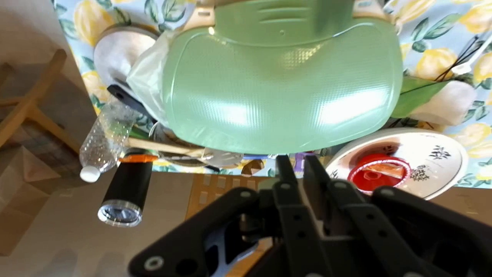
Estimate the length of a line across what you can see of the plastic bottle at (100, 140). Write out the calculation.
Actual span ≈ 6.5 cm
Endpoints: (88, 134), (121, 150)
Span in pixels = √((121 − 88)² + (150 − 134)²) = 37 px
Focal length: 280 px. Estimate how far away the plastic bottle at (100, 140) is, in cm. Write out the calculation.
Depth = focal length × actual span ÷ span in pixels = 280 × 6.5 ÷ 37 = 49.2 cm
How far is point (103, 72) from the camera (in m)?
0.532
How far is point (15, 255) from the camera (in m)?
1.389
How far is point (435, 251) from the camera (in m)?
0.103
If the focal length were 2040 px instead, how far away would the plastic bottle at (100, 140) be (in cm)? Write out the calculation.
Depth = focal length × actual span ÷ span in pixels = 2040 × 6.5 ÷ 37 = 358.4 cm
